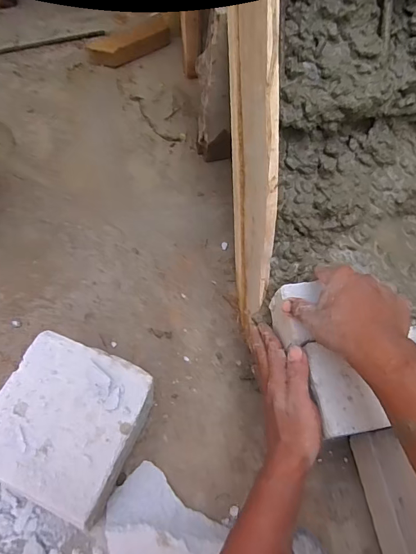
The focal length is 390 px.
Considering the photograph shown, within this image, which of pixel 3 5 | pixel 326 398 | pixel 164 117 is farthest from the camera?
pixel 3 5

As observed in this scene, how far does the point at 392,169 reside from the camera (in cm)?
54.2

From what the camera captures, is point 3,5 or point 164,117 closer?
point 164,117

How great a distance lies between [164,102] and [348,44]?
51.9cm

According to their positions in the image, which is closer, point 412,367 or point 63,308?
point 412,367

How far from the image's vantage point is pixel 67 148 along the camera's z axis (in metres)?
0.819

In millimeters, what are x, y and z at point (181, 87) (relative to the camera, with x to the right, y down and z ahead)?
(-65, -459, 938)

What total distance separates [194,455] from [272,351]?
0.709 ft

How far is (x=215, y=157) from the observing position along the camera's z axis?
810 millimetres

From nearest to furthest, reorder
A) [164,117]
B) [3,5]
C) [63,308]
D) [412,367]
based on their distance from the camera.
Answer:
[412,367] < [63,308] < [164,117] < [3,5]

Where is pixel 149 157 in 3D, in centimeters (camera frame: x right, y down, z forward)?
(-12.4, -25.5, 82.3)

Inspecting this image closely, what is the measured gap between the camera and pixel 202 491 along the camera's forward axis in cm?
54.4

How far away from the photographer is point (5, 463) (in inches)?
18.09

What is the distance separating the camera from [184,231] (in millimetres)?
749

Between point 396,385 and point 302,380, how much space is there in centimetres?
13.0

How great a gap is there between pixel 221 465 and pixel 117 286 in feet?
1.101

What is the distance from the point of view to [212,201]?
77.8 cm

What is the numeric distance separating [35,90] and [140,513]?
899 millimetres

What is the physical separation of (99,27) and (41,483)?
1.084 meters

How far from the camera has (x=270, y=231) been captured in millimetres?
483

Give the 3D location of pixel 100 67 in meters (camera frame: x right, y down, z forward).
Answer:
(-0.261, -0.509, 0.940)

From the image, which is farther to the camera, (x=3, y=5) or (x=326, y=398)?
(x=3, y=5)

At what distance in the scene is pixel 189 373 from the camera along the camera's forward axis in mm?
617
